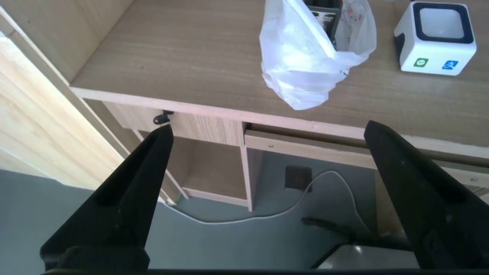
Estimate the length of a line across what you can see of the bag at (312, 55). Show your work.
Real size ≈ 16.4 cm
Opposite edges: (262, 55), (368, 55)
Size in pixels = 368 - 262 = 106 px
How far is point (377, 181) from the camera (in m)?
1.082
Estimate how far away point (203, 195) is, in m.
1.032
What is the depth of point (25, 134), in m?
0.658
